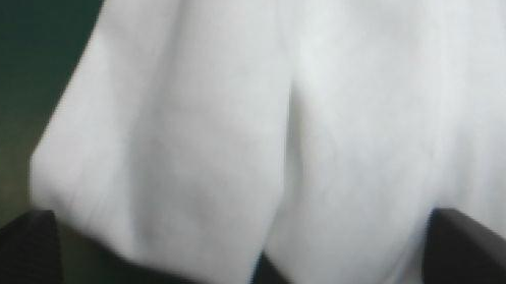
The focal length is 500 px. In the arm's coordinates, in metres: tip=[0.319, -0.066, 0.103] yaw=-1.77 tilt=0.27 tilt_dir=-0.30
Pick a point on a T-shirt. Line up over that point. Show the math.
T-shirt: pixel (408, 46)
Going straight down, the gripper lands at: (248, 244)
Error right in the image ≈ 0.042 m
Error up in the image ≈ 0.046 m
Image right, in the arm's axes = (cos(yaw), sin(yaw)) = (cos(-1.77), sin(-1.77)) = (-0.198, -0.980)
Image up, in the arm's axes = (-sin(yaw), cos(yaw)) = (0.980, -0.198)
Move = error right * image right + error up * image up = 0.042 * (-0.198, -0.980) + 0.046 * (0.980, -0.198) = (0.037, -0.050) m
Goal = tip + move = (0.319, -0.066) + (0.037, -0.050) = (0.356, -0.116) m
Length of the move = sqrt(0.037^2 + (-0.050)^2) = 0.062 m
Lined up before moving (within 0.02 m)? 0.062 >= 0.02, so no
